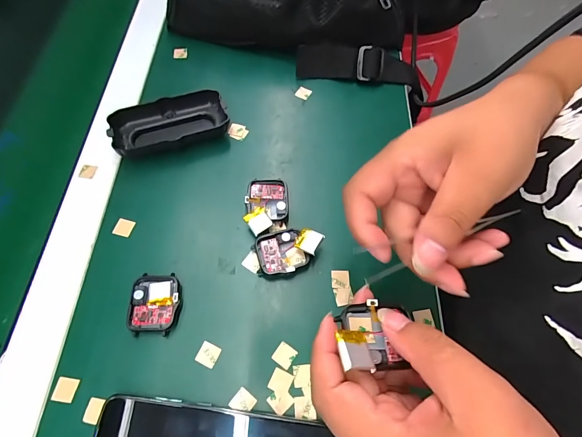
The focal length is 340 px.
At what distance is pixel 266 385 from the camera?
0.25 metres

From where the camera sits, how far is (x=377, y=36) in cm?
41.7

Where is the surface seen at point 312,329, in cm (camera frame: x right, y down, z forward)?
(1.7, 9.0, 27.2)

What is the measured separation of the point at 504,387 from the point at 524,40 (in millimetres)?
2375

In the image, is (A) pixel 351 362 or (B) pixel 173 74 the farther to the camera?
(B) pixel 173 74

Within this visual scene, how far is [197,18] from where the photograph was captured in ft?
1.26

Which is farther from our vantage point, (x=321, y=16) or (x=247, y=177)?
(x=321, y=16)

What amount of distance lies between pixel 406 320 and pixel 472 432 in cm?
5.8

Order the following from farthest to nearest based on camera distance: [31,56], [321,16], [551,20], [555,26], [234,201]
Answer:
[551,20]
[31,56]
[321,16]
[234,201]
[555,26]

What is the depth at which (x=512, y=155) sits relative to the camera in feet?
0.60

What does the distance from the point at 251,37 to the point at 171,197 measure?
0.708 feet

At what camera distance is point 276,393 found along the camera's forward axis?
9.82 inches

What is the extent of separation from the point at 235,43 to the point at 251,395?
376 millimetres

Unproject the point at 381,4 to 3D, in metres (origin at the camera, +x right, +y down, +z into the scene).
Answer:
(0.101, -0.238, 0.374)

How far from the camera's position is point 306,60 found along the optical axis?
15.38 inches

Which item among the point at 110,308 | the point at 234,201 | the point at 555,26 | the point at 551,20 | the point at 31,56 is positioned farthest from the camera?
the point at 551,20

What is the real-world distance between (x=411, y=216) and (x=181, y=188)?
0.709ft

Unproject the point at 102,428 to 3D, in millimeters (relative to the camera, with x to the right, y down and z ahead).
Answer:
(-126, 140, 225)

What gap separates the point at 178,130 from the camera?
0.35 meters

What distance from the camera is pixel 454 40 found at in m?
0.99

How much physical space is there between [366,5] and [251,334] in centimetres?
35.7

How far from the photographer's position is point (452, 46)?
1.01 m
